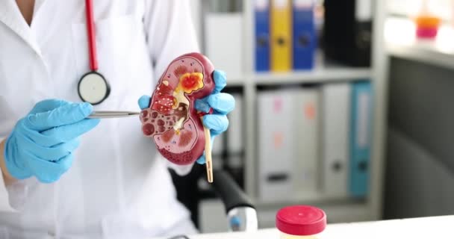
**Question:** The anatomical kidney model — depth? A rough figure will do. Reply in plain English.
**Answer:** 1.2 m, roughly.

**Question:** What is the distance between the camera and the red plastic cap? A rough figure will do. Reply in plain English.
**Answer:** Estimated at 1.1 m.

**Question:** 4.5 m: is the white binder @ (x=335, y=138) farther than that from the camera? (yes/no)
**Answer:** no

